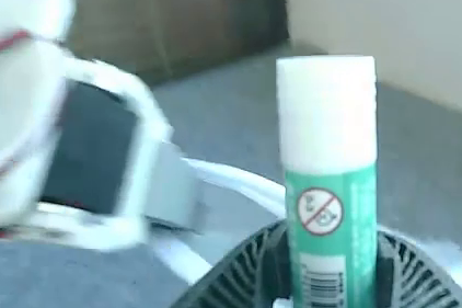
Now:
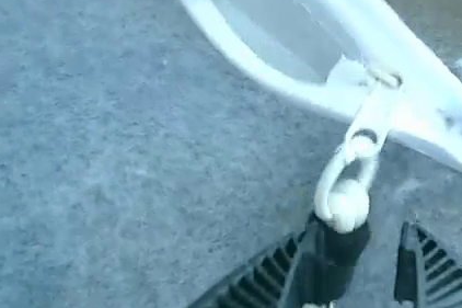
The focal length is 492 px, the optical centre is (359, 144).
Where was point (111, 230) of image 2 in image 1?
out of view
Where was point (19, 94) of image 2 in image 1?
[44, 289]
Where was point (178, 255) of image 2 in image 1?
out of view
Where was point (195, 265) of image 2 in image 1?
out of view
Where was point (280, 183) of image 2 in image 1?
out of view
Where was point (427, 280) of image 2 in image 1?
on the gripper
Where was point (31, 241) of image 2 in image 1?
out of view
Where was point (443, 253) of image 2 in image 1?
on the gripper
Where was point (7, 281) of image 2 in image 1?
out of view
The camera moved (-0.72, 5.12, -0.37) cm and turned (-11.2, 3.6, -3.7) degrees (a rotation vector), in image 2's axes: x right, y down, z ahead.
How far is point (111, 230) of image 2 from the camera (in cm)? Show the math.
In image 1: out of view, so can't triangulate
Estimated depth ≈ 26.2 cm
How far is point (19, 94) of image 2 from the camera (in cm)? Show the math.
In image 1: (44, 289)
Lens distortion: small
Corrected for the turn = (44, 289) rotated by (11.2, -3.6, 3.7) degrees = (5, 171)
Disparity in y = 171 − 94 = 77 px
Pixels from centre = 171 − 144 = 27 px
Depth = (focal length × move down − pixels from centre × move ahead) / disparity = (492 × 5.12 − 27 × (-0.37)) / 77 = (2519.04 − (-9.99)) / 77 = 2529.03 / 77 = 32.8 cm
